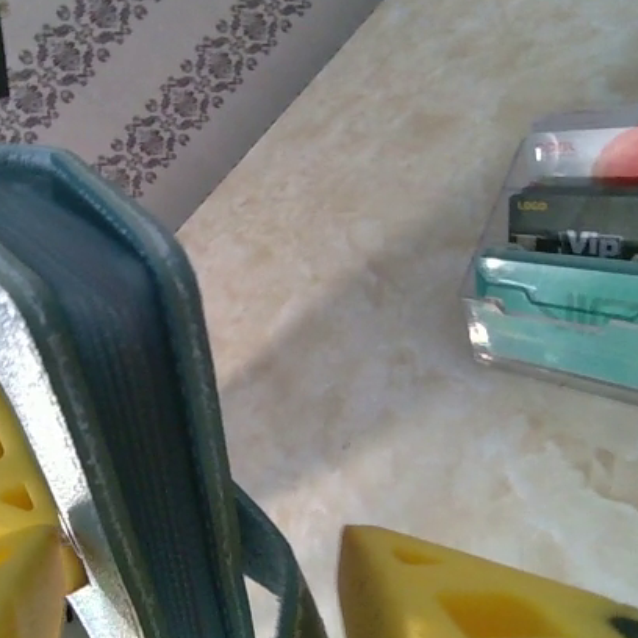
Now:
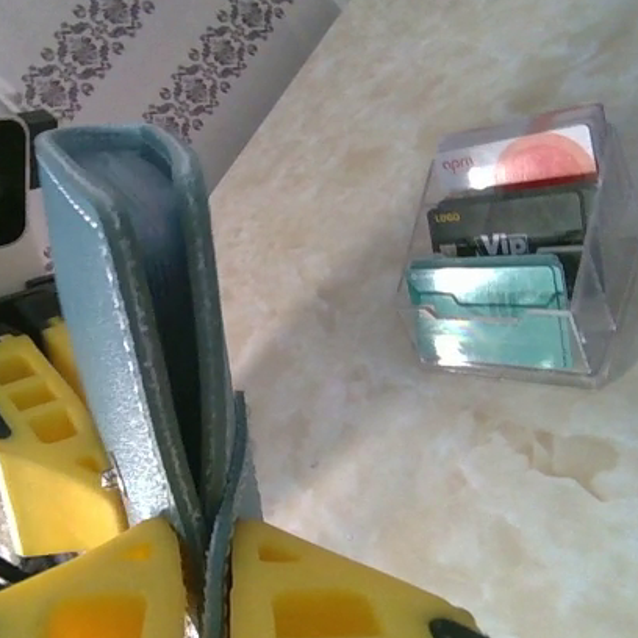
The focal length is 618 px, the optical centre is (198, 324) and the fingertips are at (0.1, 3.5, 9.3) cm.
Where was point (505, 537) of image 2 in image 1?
[549, 555]
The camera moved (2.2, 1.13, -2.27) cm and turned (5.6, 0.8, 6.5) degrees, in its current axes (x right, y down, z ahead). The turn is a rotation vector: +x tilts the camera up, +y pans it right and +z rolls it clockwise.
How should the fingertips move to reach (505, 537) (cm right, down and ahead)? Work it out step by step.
In image 1: (549, 555)
Lens distortion: small
Corrected for the turn = (549, 555) rotated by (-5.6, -0.8, -6.5) degrees = (579, 581)
Disparity in x = 579 − 505 = 74 px
Pixels from centre = 579 − 198 = 381 px
Depth = (focal length × move right − pixels from centre × move ahead) / disparity = (618 × 2.2 − 381 × (-2.27)) / 74 = (1359.6 − (-864.87)) / 74 = 2224.47 / 74 = 30.1 cm
Right of the camera ≈ 15.2 cm
Down from the camera ≈ 10.5 cm
Offset = (right, down, depth) − fingertips = (15.2, 10.5, 30.1) − (0.1, 3.5, 9.3) = (15.1, 7.0, 20.8) cm
Would the fingertips close on that exact spot? no
